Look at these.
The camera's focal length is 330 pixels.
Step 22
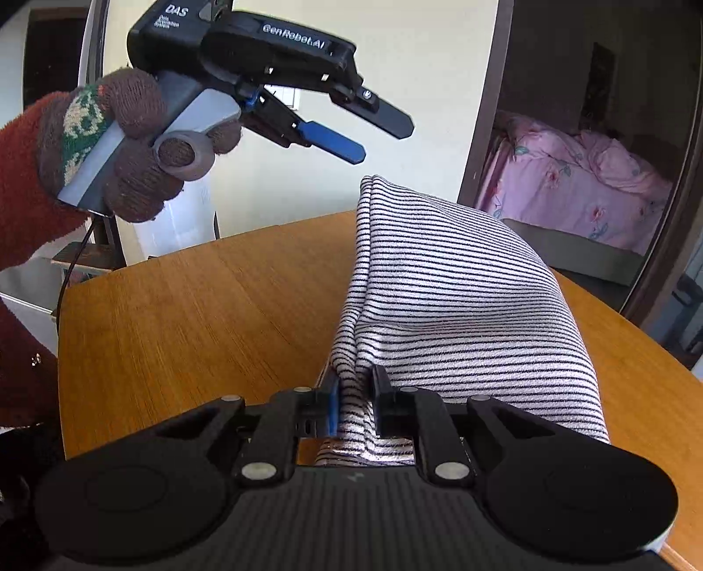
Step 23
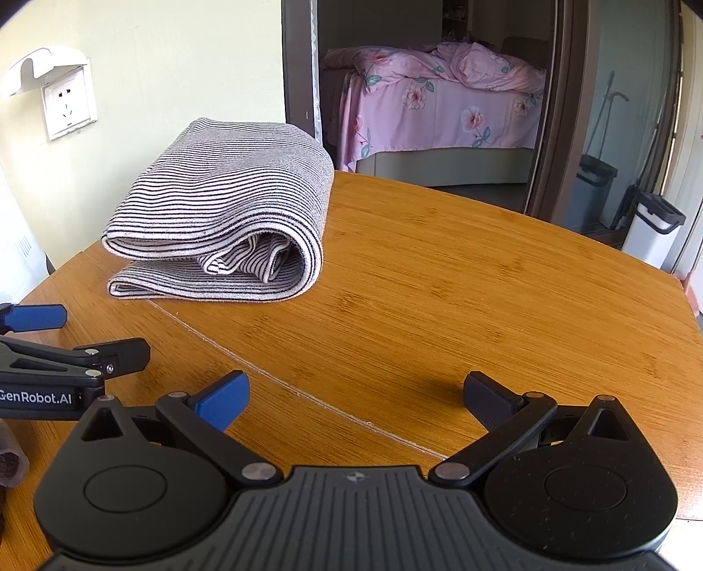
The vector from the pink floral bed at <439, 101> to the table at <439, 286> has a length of 49 in.
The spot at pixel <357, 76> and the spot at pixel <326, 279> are 45 in apart.
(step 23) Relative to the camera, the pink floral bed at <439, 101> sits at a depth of 45 in.
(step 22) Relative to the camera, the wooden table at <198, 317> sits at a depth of 9 in.
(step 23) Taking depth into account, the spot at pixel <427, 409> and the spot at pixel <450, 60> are 56 in apart.
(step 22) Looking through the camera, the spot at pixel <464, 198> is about 24 in away.
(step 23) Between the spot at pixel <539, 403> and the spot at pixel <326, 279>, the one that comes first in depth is the spot at pixel <539, 403>.
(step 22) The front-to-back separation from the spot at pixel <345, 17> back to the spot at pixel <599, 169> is 25 in.
